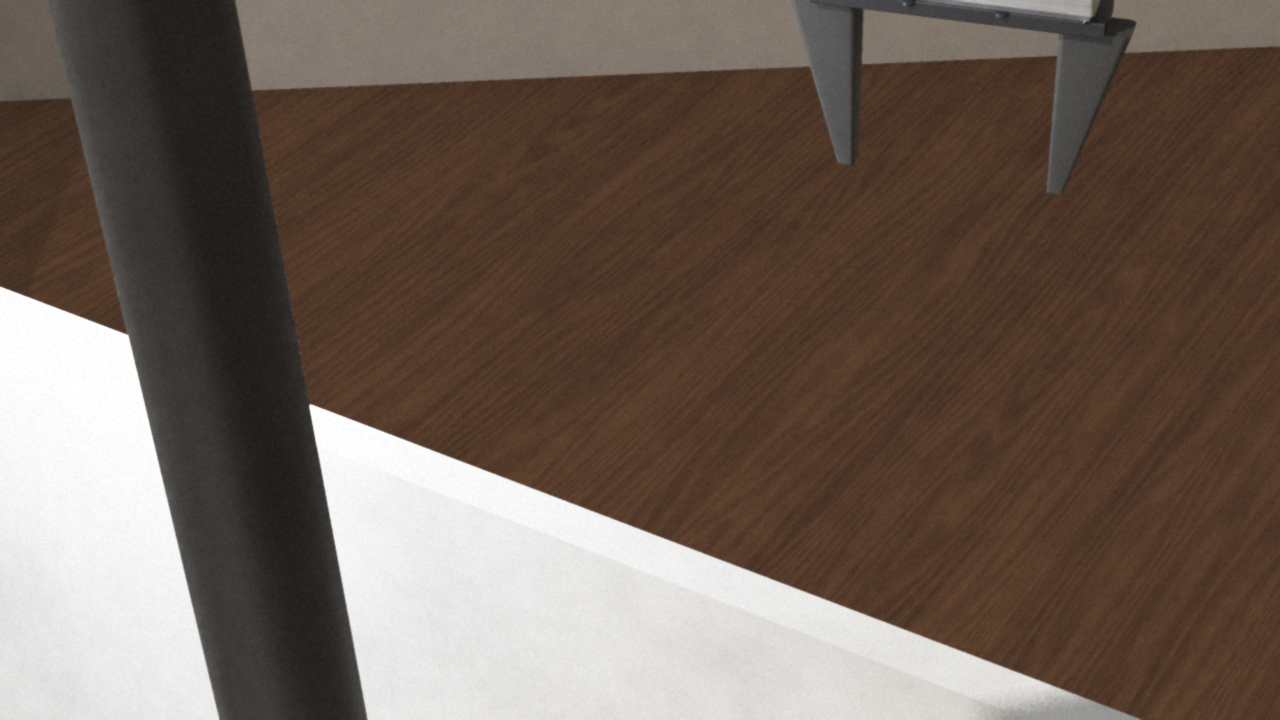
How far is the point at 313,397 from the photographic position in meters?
3.114

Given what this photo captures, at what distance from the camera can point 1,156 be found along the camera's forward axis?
3571 millimetres

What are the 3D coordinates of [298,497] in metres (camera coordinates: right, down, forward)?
(-0.086, 0.035, 0.677)

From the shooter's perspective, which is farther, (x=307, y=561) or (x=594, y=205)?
(x=594, y=205)

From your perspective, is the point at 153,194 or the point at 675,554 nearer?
the point at 153,194

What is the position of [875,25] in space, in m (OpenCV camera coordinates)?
(0.340, -0.483, 3.861)

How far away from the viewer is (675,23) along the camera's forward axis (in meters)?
3.807

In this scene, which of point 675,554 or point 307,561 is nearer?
point 307,561

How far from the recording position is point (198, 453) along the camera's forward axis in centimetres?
65.7

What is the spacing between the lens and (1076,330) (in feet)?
10.820

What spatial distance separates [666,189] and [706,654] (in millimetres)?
2657

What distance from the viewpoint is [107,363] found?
1016 mm

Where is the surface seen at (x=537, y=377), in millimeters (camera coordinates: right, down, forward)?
(-121, 21, 3167)

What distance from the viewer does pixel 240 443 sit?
0.655m

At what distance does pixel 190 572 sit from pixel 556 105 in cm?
308.3

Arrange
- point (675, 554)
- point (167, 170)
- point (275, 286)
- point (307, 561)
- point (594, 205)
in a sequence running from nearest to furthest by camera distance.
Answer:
point (167, 170)
point (275, 286)
point (307, 561)
point (675, 554)
point (594, 205)

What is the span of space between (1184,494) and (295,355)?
2460 millimetres

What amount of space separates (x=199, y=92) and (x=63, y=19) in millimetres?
33

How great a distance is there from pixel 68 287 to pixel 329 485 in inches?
94.27

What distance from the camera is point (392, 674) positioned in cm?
101.4

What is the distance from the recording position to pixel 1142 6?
3916 millimetres

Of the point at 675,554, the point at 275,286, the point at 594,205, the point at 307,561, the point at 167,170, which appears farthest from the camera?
the point at 594,205

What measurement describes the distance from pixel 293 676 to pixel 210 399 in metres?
0.100
